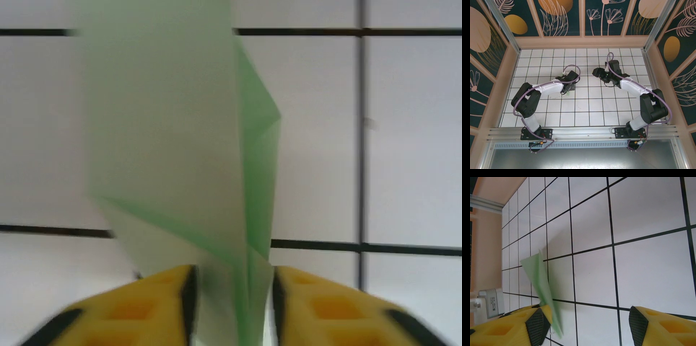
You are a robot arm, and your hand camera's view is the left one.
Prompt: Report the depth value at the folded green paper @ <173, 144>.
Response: 132 mm.

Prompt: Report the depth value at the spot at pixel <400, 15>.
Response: 133 mm.

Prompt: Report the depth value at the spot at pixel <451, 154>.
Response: 126 mm.

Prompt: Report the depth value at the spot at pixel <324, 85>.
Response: 133 mm.

